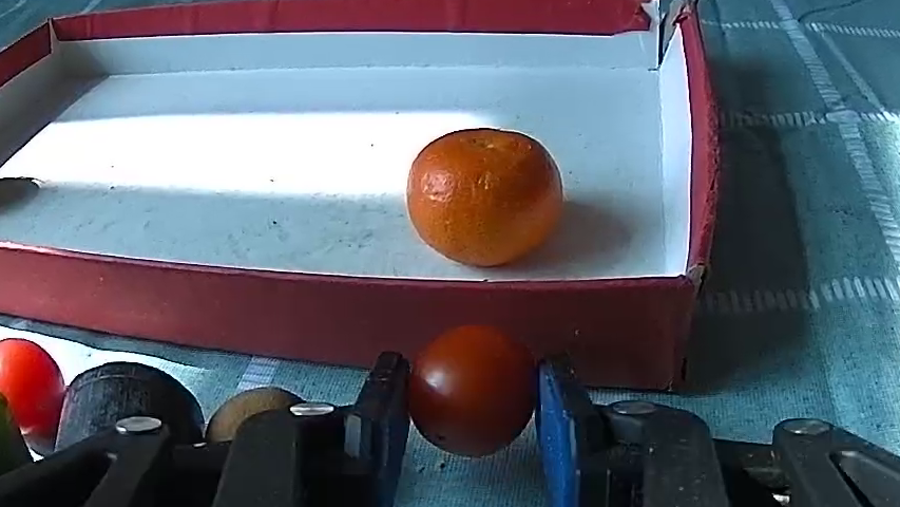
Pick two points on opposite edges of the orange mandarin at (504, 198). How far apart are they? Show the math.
Real span ≈ 4.5 cm
Edges: (405, 198), (563, 198)
Span in pixels = 563 − 405 = 158 px
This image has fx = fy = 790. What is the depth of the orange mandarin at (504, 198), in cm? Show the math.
Distance from the camera = focal length × real span ÷ span in pixels = 790 × 4.5 ÷ 158 = 22.5 cm
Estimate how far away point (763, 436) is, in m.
0.168
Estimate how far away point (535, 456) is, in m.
0.171
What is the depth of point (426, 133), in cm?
30.1
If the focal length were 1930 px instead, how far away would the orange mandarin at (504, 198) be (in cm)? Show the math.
Distance from the camera = focal length × real span ÷ span in pixels = 1930 × 4.5 ÷ 158 = 55.0 cm
